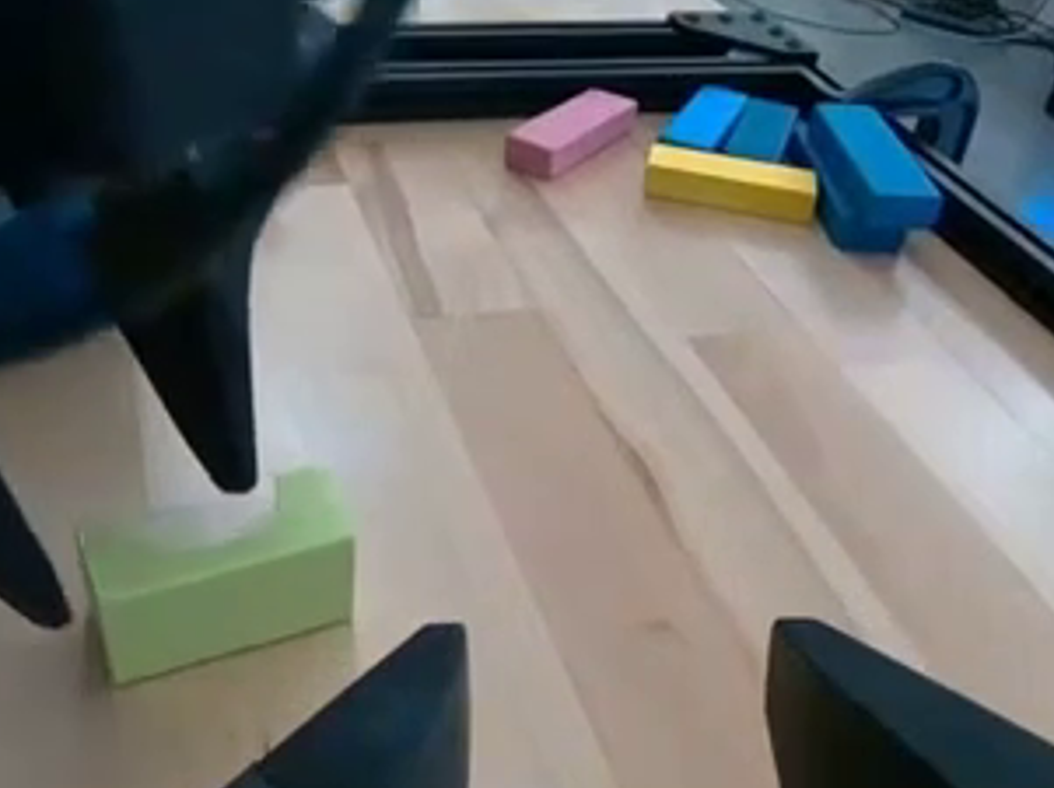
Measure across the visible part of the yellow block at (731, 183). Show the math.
Physical size: about 6.9 cm
Endpoints: (650, 169), (812, 198)
Apparent size = sqrt((812 - 650)^2 + (198 - 169)^2) = 165 px
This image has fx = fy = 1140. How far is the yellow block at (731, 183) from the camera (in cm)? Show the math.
Distance = focal length * physical size / apparent size = 1140 * 6.9 / 165 = 47.7 cm
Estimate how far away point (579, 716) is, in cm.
27.0
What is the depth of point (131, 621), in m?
0.253
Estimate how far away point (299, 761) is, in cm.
7.4
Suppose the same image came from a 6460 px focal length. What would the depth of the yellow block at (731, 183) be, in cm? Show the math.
Distance = focal length * physical size / apparent size = 6460 * 6.9 / 165 = 270.1 cm
